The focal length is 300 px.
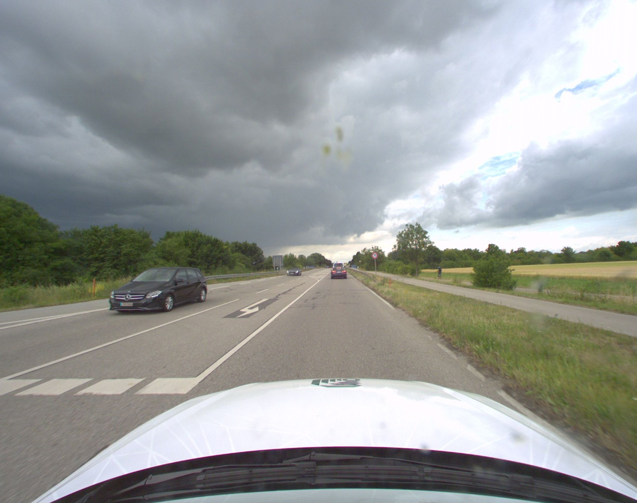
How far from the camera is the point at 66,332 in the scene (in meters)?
7.38

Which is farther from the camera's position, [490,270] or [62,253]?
[62,253]

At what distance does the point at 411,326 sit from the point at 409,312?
5.59 feet

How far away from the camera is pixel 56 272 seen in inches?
977

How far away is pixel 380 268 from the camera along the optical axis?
6468 cm

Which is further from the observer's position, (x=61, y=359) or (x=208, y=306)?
(x=208, y=306)

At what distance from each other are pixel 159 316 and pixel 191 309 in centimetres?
138

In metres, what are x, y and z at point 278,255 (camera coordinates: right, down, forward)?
(-7.63, 0.89, 58.20)

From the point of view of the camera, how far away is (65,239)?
28461 millimetres

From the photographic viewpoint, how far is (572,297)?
11.7 m

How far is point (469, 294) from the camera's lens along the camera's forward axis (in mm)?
14457

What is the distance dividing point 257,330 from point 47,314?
8.48 meters

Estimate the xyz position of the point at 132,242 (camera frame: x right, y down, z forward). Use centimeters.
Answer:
(-1869, -88, 3109)

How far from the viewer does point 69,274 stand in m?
25.8

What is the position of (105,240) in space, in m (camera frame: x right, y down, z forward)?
(-19.09, -0.89, 27.82)

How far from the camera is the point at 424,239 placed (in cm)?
3514

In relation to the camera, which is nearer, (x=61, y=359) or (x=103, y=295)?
(x=61, y=359)

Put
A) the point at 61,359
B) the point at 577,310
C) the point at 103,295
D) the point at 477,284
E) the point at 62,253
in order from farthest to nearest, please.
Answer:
the point at 62,253 > the point at 477,284 > the point at 103,295 > the point at 577,310 > the point at 61,359

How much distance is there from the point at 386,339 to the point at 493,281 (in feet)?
50.7

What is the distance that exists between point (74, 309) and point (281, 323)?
31.9ft

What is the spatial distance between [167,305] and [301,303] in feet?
15.9

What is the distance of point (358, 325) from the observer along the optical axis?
745 centimetres

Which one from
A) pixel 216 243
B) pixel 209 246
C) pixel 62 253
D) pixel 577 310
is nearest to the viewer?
pixel 577 310
